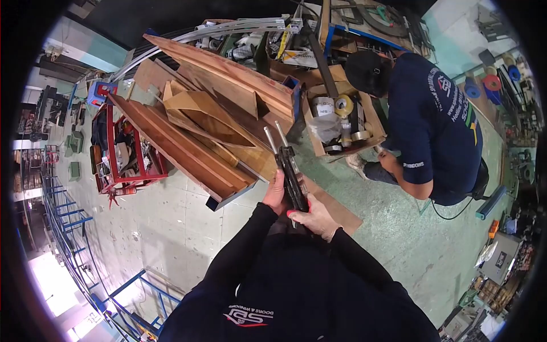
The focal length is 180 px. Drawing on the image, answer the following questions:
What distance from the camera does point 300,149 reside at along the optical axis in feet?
4.458

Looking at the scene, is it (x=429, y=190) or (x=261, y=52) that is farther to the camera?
(x=261, y=52)

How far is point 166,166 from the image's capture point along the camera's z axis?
139.3cm

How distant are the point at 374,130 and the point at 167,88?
1.367m

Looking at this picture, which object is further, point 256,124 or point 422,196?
point 256,124

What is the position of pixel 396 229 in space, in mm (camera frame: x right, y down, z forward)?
(1120, 580, 1392)

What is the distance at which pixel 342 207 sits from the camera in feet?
3.683

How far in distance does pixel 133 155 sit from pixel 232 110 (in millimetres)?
938

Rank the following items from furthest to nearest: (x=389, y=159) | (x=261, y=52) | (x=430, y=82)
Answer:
(x=261, y=52) > (x=389, y=159) > (x=430, y=82)

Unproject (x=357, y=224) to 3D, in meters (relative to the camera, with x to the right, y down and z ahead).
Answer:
(0.578, 0.410, 1.219)

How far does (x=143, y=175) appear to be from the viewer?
1.102 m

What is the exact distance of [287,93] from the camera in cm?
60.8

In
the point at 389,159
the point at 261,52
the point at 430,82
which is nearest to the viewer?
the point at 430,82

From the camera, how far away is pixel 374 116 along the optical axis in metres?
0.937

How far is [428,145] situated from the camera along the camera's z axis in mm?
379

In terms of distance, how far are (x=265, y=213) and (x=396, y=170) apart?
54.0 cm

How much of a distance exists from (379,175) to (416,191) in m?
0.580

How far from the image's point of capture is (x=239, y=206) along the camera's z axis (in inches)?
56.00

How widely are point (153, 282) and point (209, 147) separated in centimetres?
216.3

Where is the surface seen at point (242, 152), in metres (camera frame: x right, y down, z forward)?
(-0.259, -0.122, 1.132)

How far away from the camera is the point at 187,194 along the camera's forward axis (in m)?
1.457

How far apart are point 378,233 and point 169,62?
2.684 m

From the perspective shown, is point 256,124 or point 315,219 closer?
point 315,219
